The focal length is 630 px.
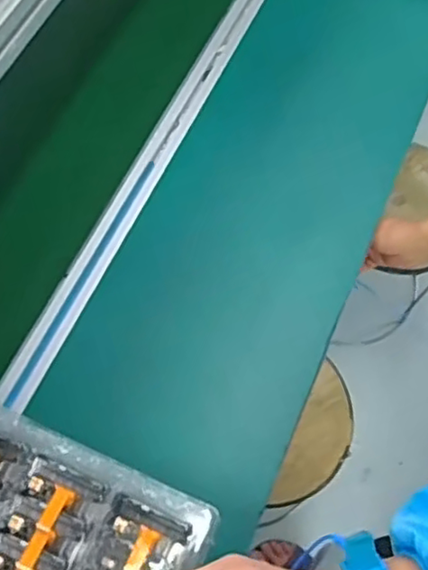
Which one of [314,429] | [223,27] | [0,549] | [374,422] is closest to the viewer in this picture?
[0,549]

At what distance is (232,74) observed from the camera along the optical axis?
35.23 inches

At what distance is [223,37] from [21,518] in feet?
2.41

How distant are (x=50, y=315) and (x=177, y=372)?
7.09 inches

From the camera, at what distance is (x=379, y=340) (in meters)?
1.66

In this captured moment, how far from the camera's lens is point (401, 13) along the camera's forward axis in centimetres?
101.3

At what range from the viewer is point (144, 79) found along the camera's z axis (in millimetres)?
849

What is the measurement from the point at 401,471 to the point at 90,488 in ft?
3.76

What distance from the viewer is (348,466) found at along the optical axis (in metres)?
1.58

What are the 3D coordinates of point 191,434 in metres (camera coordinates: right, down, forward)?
(-0.028, 0.186, 0.799)

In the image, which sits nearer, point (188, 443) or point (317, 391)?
point (188, 443)

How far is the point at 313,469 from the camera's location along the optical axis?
3.429ft

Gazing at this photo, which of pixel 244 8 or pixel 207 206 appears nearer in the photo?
pixel 207 206

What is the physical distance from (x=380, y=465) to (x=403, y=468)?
0.178 ft

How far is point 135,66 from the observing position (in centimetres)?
84.0

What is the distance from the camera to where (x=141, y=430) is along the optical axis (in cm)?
79.3

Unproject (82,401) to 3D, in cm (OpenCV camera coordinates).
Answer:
(-16.1, 14.2, 78.5)

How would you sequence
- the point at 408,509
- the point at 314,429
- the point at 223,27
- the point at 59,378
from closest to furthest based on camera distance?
the point at 408,509, the point at 59,378, the point at 223,27, the point at 314,429

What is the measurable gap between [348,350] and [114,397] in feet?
3.30

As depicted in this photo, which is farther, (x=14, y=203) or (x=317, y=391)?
(x=317, y=391)

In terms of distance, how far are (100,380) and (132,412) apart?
0.06 meters

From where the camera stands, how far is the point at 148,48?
844 millimetres

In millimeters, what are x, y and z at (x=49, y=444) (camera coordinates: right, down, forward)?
(-154, 148, 601)
